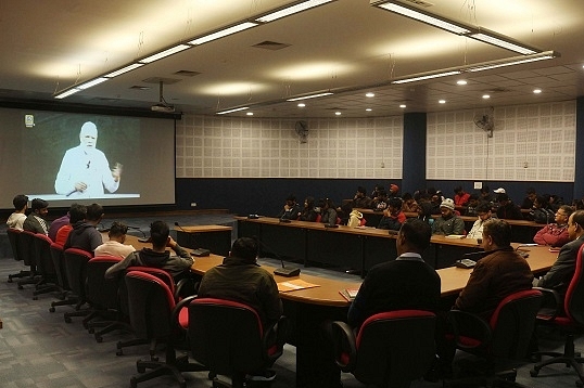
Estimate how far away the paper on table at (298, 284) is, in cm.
385.3
